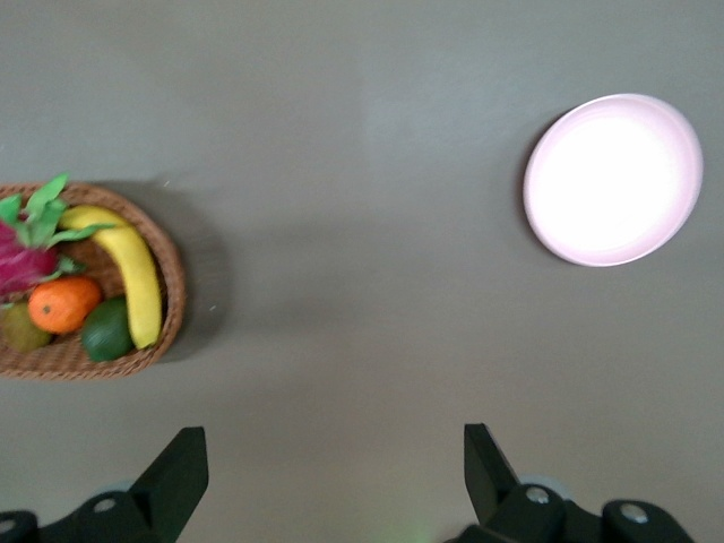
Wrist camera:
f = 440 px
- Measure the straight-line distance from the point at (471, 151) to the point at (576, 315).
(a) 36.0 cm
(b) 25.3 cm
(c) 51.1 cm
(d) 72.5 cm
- (b) 25.3 cm
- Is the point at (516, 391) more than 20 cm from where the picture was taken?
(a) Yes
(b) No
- (a) Yes
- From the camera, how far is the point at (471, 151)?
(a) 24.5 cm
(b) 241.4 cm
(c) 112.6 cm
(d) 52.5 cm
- (d) 52.5 cm
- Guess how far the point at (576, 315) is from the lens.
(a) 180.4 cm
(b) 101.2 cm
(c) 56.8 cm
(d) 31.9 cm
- (c) 56.8 cm
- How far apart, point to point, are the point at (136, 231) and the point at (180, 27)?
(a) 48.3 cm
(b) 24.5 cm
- (b) 24.5 cm
